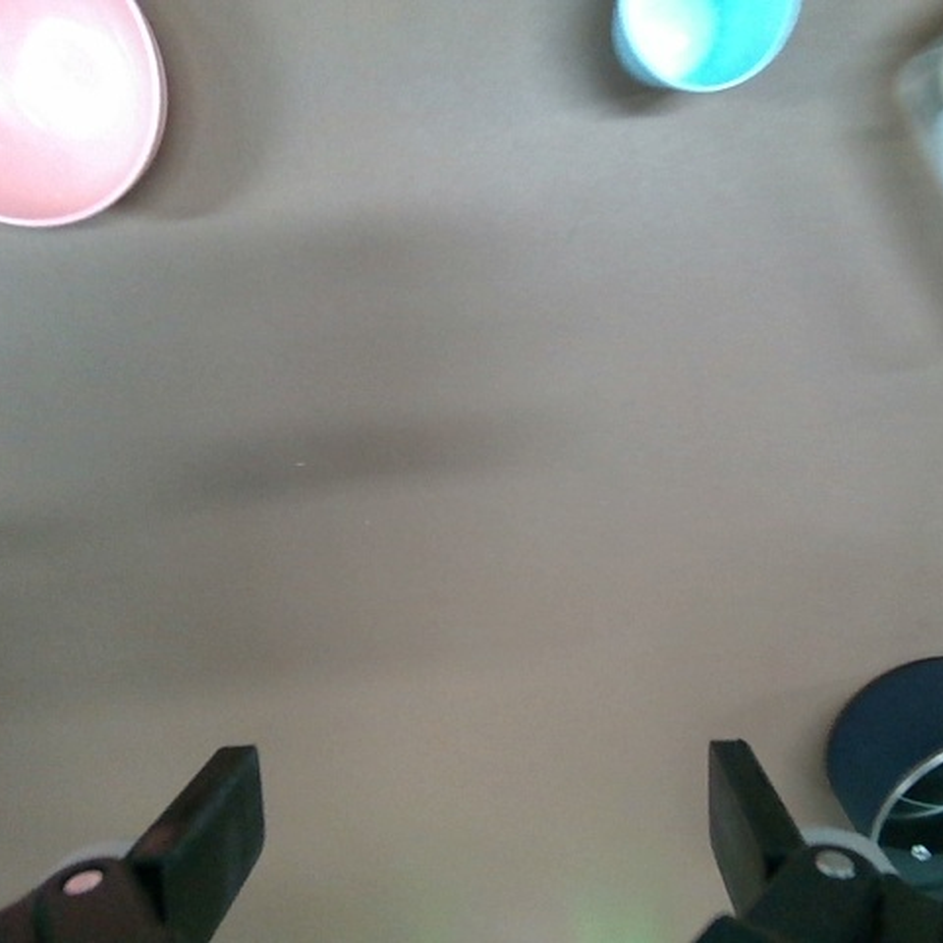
From fingertips to the blue cup @ 676,44, what's the distance? Answer in cm.
=> 37cm
